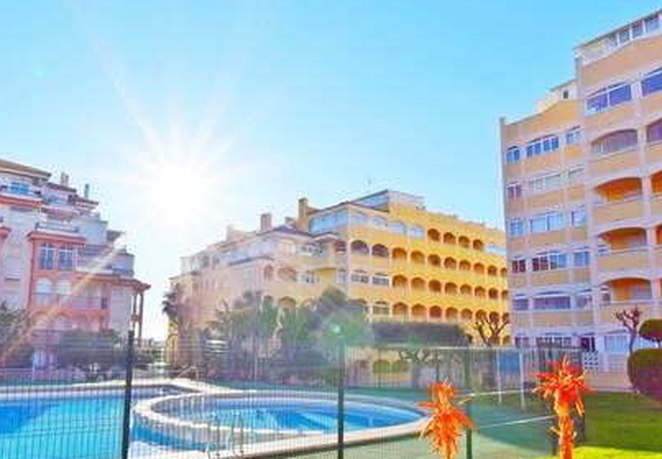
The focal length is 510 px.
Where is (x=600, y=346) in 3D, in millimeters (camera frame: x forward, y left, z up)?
(29210, -14524, -6473)

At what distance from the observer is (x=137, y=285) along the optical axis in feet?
140

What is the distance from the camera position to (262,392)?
935 cm

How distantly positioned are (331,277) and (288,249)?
15.2ft

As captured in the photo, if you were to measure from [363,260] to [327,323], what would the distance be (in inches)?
520

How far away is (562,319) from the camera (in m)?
32.1

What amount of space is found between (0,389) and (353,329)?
2788cm

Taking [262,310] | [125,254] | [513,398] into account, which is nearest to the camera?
[513,398]

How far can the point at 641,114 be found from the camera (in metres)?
29.9

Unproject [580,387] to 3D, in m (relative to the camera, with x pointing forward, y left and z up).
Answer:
(1.55, -0.72, -0.47)

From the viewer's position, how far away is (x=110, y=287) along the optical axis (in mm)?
40054

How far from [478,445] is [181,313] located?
42.6 meters

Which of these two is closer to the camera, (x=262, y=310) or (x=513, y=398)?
(x=513, y=398)

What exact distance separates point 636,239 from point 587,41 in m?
14.5

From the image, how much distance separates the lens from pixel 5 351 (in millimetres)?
8336

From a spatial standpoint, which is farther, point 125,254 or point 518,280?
point 125,254

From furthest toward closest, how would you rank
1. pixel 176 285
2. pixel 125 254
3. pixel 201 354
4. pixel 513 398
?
1. pixel 176 285
2. pixel 125 254
3. pixel 513 398
4. pixel 201 354

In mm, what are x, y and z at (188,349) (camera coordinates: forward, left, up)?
(5689, 1656, -1390)

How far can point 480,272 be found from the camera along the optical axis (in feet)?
184

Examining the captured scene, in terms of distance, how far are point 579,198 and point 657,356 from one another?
55.3 feet

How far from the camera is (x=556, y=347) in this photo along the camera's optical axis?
14.0m

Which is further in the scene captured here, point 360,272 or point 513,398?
point 360,272

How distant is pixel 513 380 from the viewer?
16.9 m
